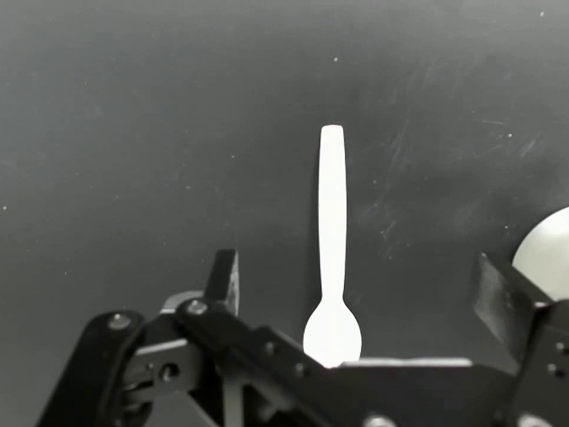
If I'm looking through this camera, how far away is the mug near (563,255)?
19.6 cm.

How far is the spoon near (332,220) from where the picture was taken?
22.2 cm.

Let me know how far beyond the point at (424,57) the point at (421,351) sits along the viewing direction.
5.6 cm.

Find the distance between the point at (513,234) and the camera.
22.6 cm.

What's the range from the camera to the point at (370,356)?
25.4 cm.

